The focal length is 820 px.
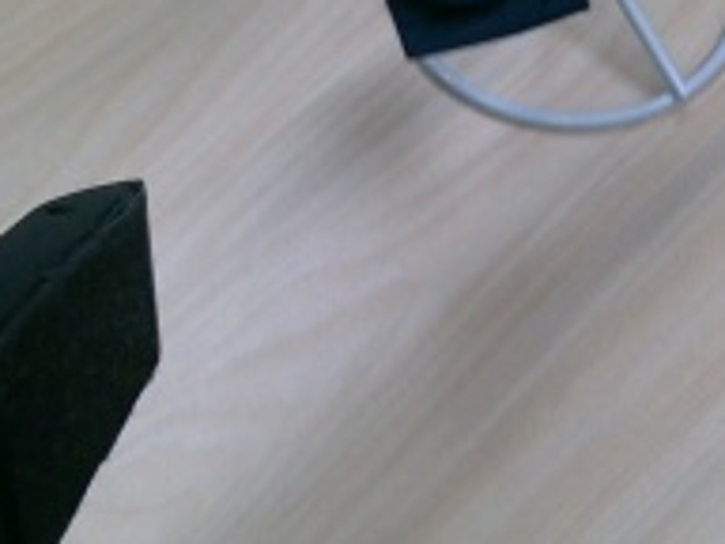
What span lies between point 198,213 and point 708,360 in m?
0.176

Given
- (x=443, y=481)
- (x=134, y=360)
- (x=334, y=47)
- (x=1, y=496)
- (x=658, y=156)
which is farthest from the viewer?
(x=334, y=47)

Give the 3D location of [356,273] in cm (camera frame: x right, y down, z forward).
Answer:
(-0.1, 0.0, 27.4)

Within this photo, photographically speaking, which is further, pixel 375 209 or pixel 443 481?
pixel 375 209

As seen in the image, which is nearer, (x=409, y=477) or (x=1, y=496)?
(x=1, y=496)

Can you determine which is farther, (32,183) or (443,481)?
(32,183)

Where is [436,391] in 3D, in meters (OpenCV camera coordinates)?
(0.024, 0.037, 0.259)

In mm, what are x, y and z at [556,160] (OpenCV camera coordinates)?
(69, -39, 282)

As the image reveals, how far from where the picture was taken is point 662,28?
0.295 metres

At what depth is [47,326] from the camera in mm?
78

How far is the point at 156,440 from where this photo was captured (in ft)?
0.861

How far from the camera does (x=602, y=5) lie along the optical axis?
300 mm

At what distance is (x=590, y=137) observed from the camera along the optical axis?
283 millimetres

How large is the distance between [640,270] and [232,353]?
0.447 ft

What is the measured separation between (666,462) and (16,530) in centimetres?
21.3

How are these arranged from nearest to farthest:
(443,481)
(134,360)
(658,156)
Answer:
(134,360) < (443,481) < (658,156)

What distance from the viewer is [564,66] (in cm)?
29.3

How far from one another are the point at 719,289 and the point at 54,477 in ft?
0.764

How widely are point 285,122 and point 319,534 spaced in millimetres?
141

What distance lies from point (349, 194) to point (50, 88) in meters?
0.121

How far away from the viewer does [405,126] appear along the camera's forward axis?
29.1 cm

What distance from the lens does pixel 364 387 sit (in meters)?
0.262

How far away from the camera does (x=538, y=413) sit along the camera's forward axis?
0.835 feet
